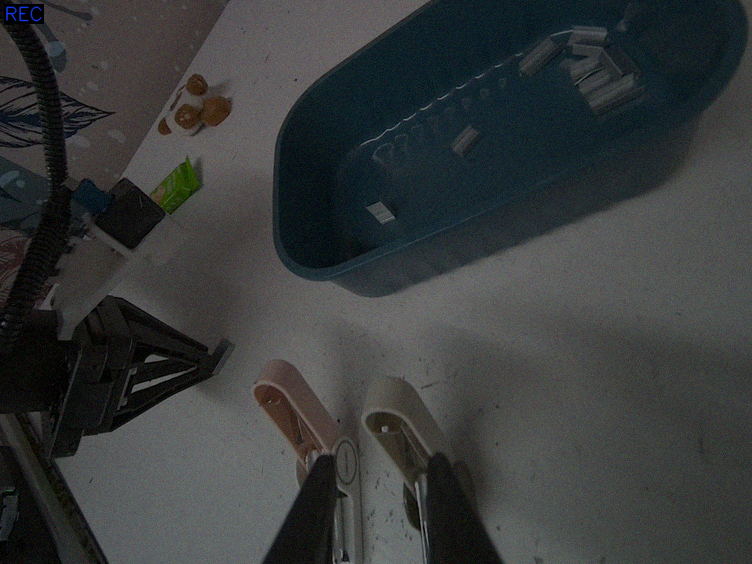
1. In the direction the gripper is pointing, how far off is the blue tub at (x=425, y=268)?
Approx. 0.131 m.
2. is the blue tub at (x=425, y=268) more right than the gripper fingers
Yes.
